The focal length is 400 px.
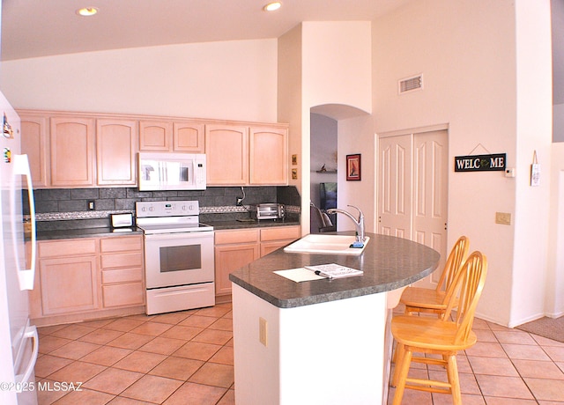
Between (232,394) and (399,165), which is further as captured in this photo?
(399,165)

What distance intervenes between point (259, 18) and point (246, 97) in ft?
3.54

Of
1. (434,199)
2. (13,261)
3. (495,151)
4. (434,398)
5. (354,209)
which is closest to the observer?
(13,261)

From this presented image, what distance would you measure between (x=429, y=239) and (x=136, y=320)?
3304 millimetres

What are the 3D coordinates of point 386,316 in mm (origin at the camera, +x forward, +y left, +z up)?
(2246, -580, -634)

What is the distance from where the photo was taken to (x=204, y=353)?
3.25 meters

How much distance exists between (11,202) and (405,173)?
13.6ft

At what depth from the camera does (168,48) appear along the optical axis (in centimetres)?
488

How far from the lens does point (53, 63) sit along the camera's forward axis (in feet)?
14.3

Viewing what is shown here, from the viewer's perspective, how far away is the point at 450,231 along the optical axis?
4.31 m

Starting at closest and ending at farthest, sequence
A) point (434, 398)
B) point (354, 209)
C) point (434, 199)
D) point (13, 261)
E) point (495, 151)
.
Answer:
1. point (13, 261)
2. point (434, 398)
3. point (495, 151)
4. point (434, 199)
5. point (354, 209)

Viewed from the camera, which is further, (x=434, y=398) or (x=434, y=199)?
(x=434, y=199)

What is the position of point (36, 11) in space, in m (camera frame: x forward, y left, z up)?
(3.19, 1.93, 1.50)

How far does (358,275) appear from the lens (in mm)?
2057

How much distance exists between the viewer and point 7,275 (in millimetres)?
1601

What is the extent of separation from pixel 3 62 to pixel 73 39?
86 centimetres

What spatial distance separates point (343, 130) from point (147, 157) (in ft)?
9.26

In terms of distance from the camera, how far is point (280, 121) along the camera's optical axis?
17.8 ft

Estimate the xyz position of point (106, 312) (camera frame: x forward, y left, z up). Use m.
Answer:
(4.11, 1.79, -1.12)

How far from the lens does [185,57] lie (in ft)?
16.3

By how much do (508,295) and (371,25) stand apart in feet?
11.8

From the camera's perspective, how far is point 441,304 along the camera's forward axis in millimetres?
2641

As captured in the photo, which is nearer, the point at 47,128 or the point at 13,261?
the point at 13,261
